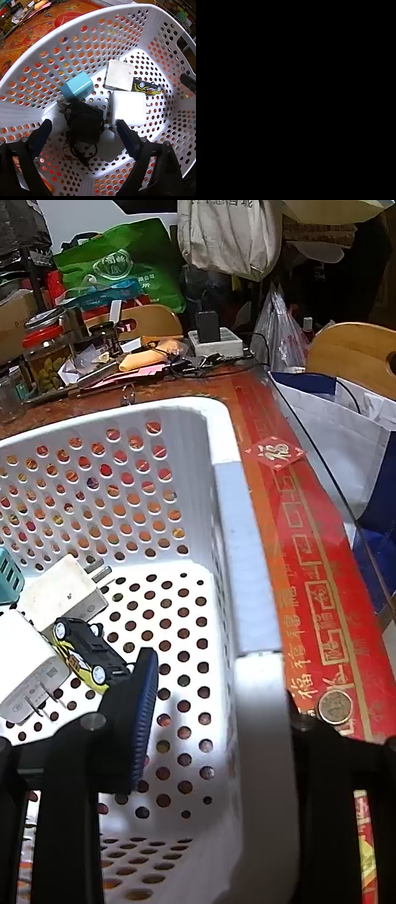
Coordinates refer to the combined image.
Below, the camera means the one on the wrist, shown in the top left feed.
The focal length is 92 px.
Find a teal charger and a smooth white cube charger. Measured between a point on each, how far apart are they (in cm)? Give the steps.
Teal charger: pixel (77, 88), depth ~ 14.5 cm
Smooth white cube charger: pixel (128, 108), depth ~ 13.8 cm
Offset across the image ~ 8.9 cm
Depth offset = 14.5 - 13.8 = 0.7 cm
Total distance = sqrt(offset across the image**2 + depth offset**2) = sqrt(8.9**2 + 0.7**2) = 8.9 cm
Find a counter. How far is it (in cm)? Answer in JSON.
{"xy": [29, 39], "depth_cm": 25.2}
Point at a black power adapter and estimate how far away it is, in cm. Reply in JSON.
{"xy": [85, 121], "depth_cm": 13.3}
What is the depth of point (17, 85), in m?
0.090
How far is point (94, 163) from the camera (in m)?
0.157
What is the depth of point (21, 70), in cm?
7.8
